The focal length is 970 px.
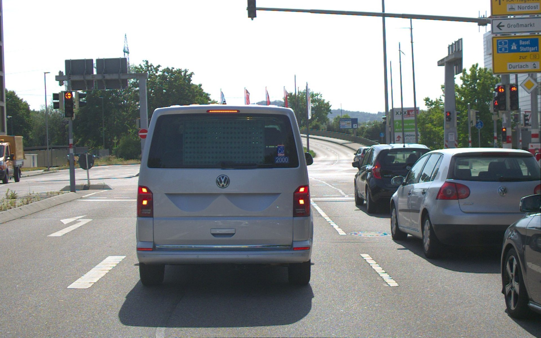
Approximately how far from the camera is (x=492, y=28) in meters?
30.6

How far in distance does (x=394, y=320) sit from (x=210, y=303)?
191 cm

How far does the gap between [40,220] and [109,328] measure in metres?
12.0

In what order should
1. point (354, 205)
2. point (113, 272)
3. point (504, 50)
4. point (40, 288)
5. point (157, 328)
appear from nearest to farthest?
point (157, 328), point (40, 288), point (113, 272), point (354, 205), point (504, 50)

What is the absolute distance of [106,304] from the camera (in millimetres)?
9328

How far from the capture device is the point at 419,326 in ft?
27.1

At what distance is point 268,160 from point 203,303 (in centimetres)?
160

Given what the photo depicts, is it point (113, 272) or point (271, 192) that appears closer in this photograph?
point (271, 192)

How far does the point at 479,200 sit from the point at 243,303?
168 inches

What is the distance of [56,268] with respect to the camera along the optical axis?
12.0 m

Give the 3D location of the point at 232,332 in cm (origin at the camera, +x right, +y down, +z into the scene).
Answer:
(-31, 139, 808)

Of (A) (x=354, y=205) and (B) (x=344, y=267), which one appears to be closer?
(B) (x=344, y=267)

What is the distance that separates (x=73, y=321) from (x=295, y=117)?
308cm

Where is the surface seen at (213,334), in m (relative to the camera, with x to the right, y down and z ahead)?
(-0.45, 1.37, 7.91)

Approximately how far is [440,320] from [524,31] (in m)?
23.4

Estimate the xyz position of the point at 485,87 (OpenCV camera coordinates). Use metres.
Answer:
(17.57, -6.28, 78.27)

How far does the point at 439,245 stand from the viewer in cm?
1265

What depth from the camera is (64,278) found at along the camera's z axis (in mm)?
11199

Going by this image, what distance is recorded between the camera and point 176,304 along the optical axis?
9.35 metres

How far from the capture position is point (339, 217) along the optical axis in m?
20.1

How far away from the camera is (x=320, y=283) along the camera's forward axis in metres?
10.7

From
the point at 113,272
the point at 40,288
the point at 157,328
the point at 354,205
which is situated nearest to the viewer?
the point at 157,328

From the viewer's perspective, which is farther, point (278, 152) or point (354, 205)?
point (354, 205)
